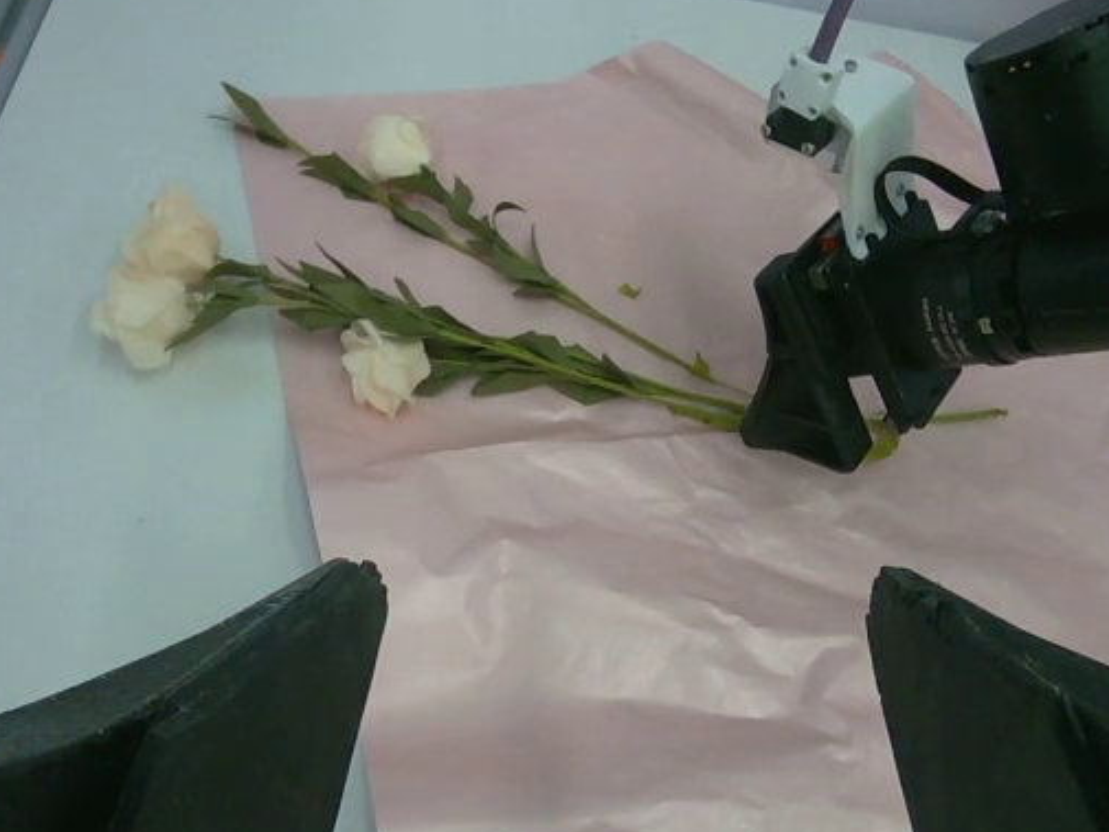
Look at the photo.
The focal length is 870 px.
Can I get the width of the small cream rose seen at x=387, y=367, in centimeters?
The estimated width of the small cream rose seen at x=387, y=367 is 3.7 centimeters.
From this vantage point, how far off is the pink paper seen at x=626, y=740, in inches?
In this image, the depth of the pink paper seen at x=626, y=740 is roughly 14.2 inches.
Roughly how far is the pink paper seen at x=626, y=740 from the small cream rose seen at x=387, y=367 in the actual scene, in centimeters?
The real-world distance between the pink paper seen at x=626, y=740 and the small cream rose seen at x=387, y=367 is approximately 20.4 centimeters.
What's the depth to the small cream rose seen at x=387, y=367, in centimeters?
From where the picture was taken, the small cream rose seen at x=387, y=367 is about 40.8 centimeters away.
